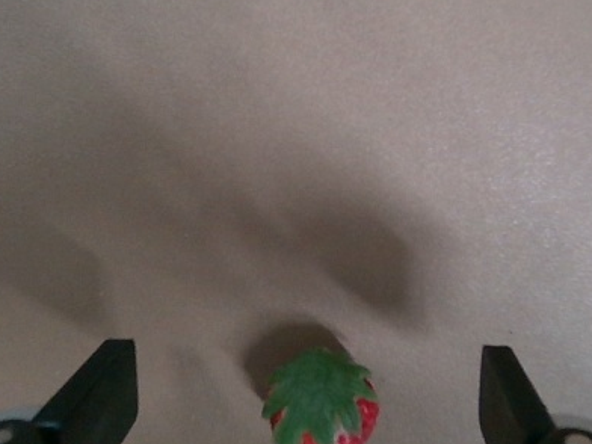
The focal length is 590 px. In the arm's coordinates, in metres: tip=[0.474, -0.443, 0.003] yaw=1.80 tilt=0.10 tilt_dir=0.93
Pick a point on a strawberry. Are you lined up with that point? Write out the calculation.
Strawberry: pixel (322, 402)
Going straight down, the gripper lands at: (309, 380)
Gap right in the image ≈ 0.003 m
Gap up in the image ≈ -0.003 m
Image right, in the arm's axes = (cos(yaw), sin(yaw)) = (cos(1.80), sin(1.80)) = (-0.227, 0.974)
Image up, in the arm's axes = (-sin(yaw), cos(yaw)) = (-0.974, -0.227)
Move = gap right × image right + gap up × image up = 0.003 × (-0.227, 0.974) + (-0.003) × (-0.974, -0.227) = (0.002, 0.004) m
Target = tip + move = (0.474, -0.443) + (0.002, 0.004) = (0.476, -0.439) m
Distance to move = √(0.002² + 0.004²) = 0.004 m
Lined up (within 0.02 m)? 0.004 < 0.02, so yes
